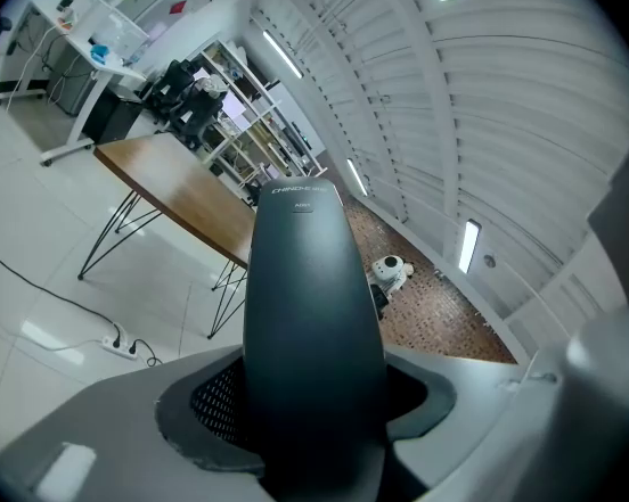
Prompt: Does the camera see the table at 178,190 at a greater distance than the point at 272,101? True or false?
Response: False.

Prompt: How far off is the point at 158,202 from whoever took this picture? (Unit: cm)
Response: The z-distance from the camera to the point at 158,202 is 34.9 centimeters.

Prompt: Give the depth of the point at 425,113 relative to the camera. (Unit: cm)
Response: The estimated depth of the point at 425,113 from the camera is 140.2 centimeters.

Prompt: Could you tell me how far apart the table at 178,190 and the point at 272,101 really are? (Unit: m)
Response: The estimated distance from the point at 272,101 to the table at 178,190 is 3.401 meters.

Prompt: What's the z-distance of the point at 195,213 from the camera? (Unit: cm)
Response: The point at 195,213 lies at roughly 46.7 centimeters from the camera.

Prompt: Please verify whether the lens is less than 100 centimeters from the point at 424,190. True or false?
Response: False.

